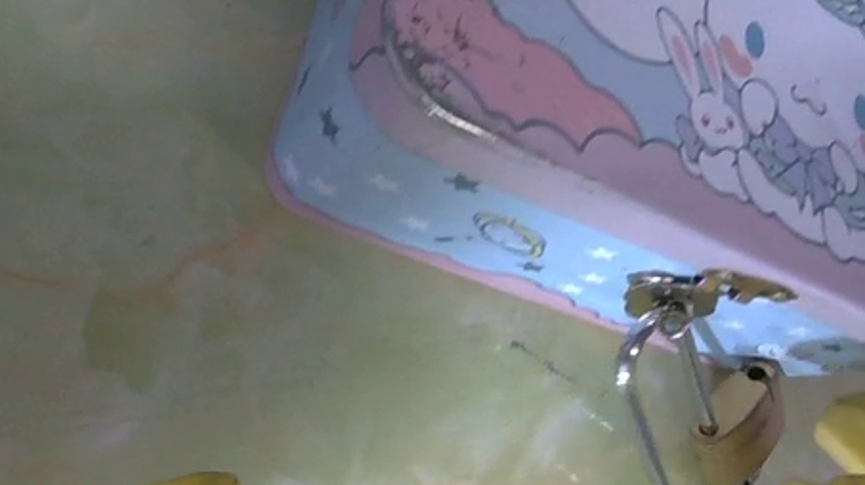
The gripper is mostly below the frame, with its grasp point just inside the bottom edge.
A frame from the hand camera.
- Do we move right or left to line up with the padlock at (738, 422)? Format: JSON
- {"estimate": "right"}
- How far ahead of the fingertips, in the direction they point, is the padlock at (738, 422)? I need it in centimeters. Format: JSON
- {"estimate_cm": 8.1}
